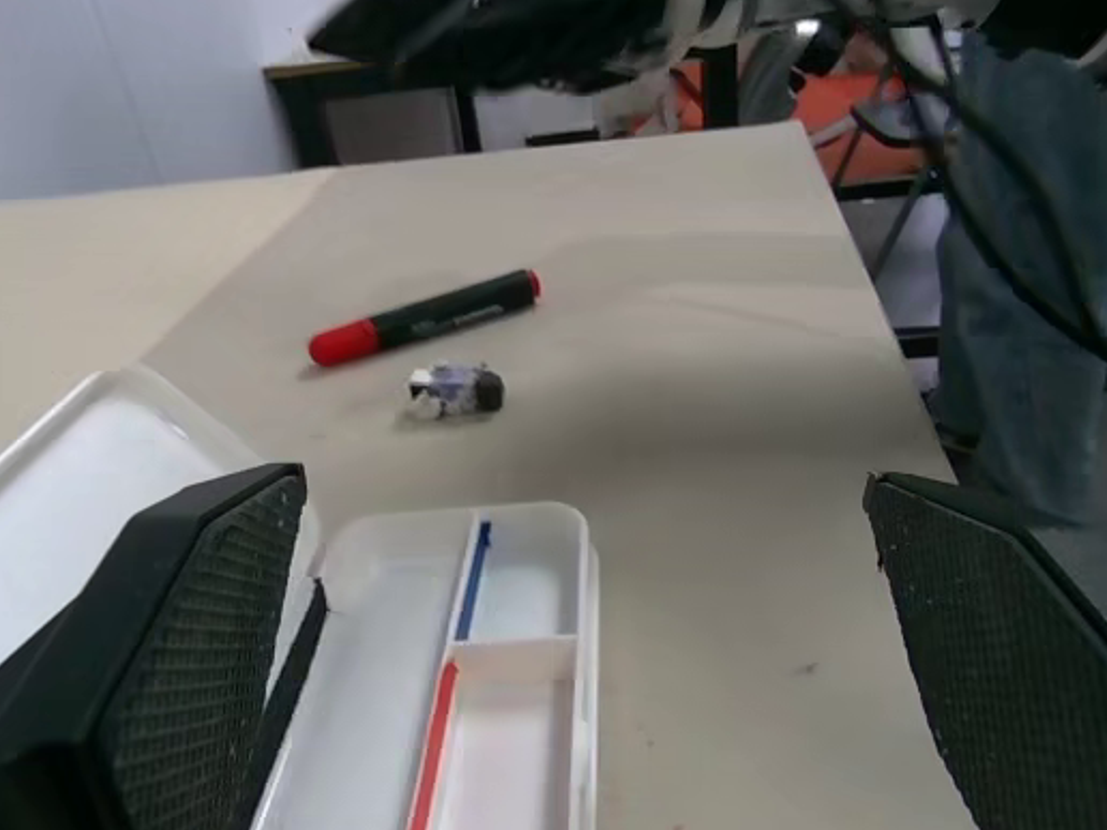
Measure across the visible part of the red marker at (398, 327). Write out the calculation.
Real size ≈ 12.5 cm
Edge pixels: (310, 355), (539, 284)
Size in pixels = sqrt((539 - 310)^2 + (355 - 284)^2) = 240 px
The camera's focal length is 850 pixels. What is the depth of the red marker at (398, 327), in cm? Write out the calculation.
Distance = focal length * real size / size in pixels = 850 * 12.5 / 240 = 44.3 cm
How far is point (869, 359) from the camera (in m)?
0.370
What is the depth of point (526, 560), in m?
0.280
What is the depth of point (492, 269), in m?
0.514
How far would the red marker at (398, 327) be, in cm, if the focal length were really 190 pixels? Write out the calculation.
Distance = focal length * real size / size in pixels = 190 * 12.5 / 240 = 9.9 cm
